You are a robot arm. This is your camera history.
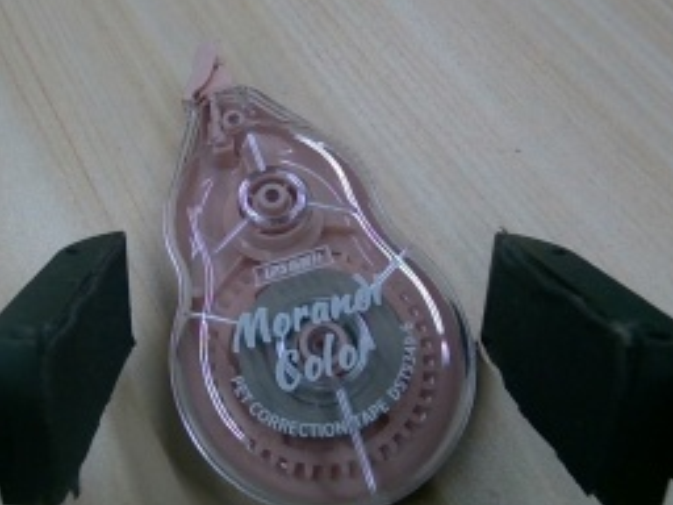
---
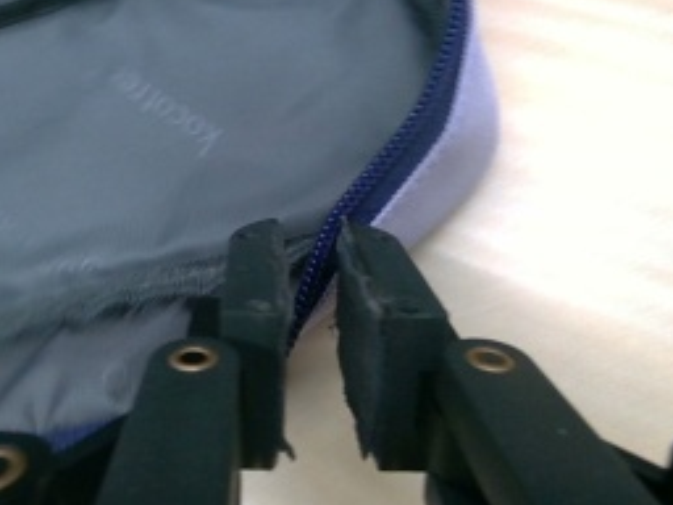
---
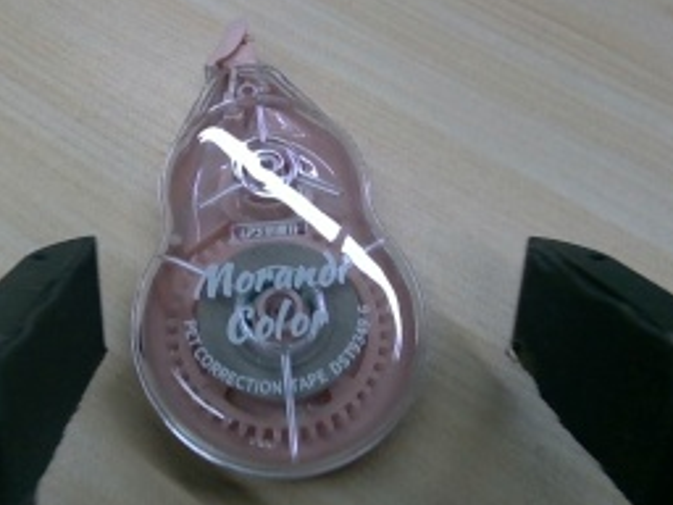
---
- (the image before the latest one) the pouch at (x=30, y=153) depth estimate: 6.0 inches
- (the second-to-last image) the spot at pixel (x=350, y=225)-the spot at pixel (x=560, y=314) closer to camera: the spot at pixel (x=350, y=225)
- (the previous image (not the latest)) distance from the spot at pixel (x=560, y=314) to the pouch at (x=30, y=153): 5.7 inches
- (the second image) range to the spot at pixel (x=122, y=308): 5.0 inches
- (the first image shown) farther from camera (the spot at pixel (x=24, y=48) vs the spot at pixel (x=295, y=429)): the spot at pixel (x=24, y=48)
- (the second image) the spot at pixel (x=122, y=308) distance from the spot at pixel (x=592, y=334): 4.1 inches
